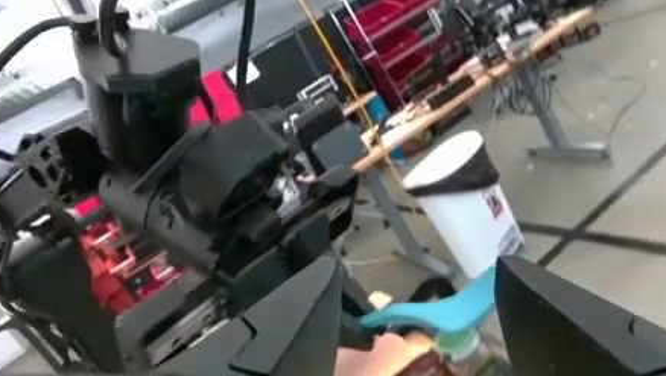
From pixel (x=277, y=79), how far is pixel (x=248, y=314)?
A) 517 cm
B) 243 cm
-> A
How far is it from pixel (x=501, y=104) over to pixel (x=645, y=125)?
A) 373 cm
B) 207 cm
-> B
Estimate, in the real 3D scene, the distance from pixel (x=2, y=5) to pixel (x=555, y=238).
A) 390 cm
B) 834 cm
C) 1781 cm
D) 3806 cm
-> A
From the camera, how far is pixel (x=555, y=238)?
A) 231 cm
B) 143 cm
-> A
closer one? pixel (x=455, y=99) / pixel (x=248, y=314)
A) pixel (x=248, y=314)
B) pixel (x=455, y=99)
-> A
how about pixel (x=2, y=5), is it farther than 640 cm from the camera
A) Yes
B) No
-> B
